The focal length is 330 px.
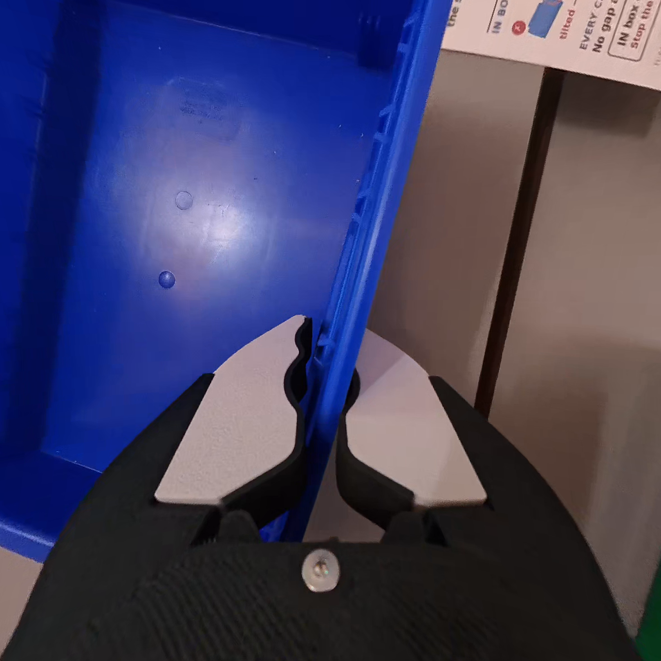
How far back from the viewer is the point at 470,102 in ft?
0.61

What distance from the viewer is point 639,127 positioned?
0.21m

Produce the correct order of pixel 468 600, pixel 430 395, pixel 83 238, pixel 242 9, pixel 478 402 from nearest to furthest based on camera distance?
pixel 468 600 < pixel 430 395 < pixel 242 9 < pixel 83 238 < pixel 478 402

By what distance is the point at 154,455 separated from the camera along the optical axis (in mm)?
70

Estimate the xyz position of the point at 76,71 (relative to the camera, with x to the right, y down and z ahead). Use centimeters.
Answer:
(-13.6, -13.8, 17.7)

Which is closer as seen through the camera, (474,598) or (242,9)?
(474,598)

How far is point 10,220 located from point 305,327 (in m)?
0.19

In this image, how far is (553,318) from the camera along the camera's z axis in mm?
222

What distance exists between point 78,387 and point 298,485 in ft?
0.62

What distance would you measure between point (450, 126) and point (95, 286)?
8.71 inches

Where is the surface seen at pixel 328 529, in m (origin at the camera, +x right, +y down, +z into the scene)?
(-0.002, 0.132, 0.213)

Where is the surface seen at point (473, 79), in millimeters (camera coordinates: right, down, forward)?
(77, -135, 185)

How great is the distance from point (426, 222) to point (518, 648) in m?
0.19

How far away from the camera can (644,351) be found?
216mm

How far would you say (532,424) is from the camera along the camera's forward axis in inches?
8.93

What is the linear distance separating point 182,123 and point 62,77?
71mm

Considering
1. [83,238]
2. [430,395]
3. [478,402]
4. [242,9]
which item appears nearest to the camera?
[430,395]

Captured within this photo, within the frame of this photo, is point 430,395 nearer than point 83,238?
Yes

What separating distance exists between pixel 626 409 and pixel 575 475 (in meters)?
0.05

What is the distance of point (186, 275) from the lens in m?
0.18

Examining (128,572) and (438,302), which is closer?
(128,572)

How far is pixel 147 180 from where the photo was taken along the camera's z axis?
7.10 inches

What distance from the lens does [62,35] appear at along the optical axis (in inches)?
6.90
